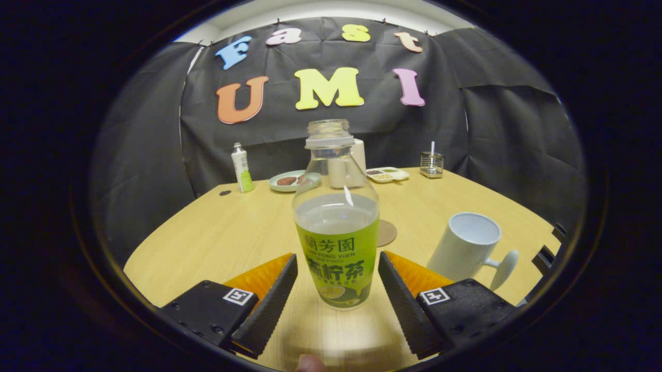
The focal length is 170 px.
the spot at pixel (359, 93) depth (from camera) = 68.8cm
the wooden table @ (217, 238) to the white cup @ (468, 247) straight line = 40.0cm
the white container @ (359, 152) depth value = 48.1cm
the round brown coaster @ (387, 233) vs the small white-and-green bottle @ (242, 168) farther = The small white-and-green bottle
